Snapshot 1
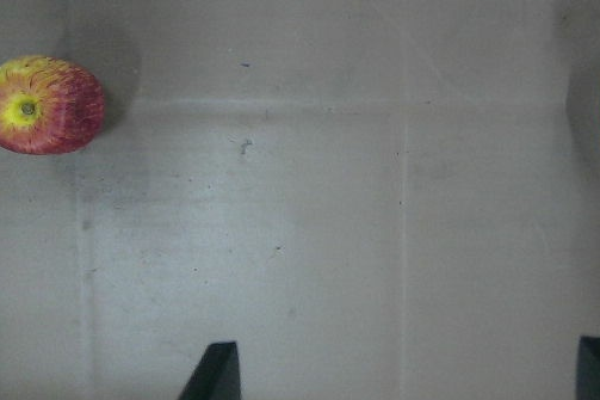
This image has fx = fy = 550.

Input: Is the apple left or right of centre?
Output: left
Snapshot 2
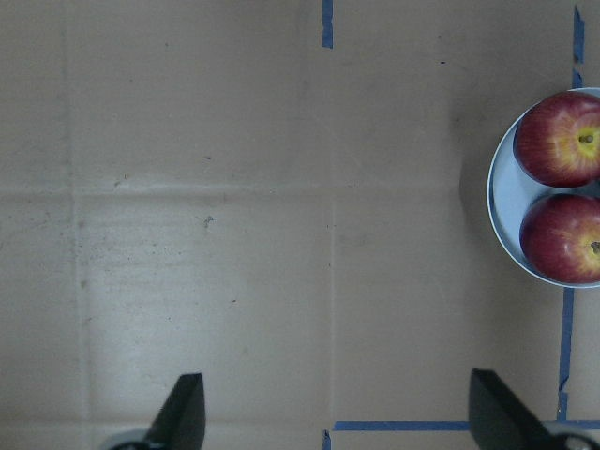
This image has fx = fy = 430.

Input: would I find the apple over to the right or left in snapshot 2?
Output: right
